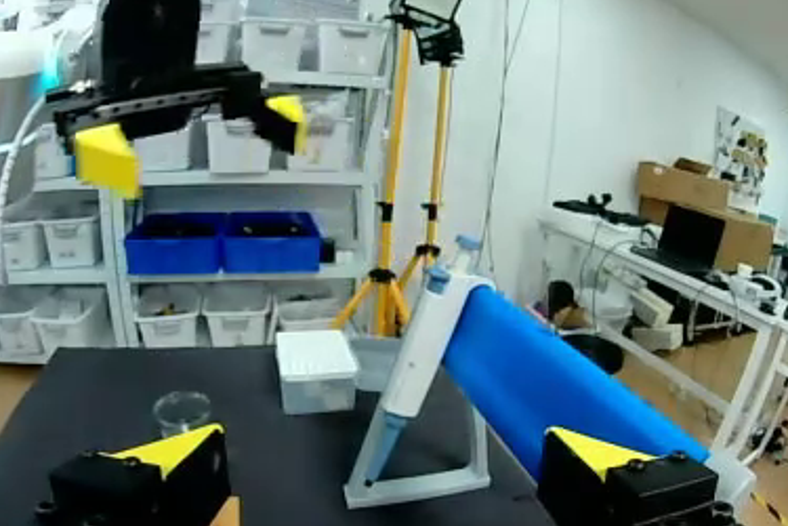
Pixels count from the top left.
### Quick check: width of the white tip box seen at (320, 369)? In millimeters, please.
104 mm

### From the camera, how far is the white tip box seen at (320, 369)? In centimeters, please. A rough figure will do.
58 cm

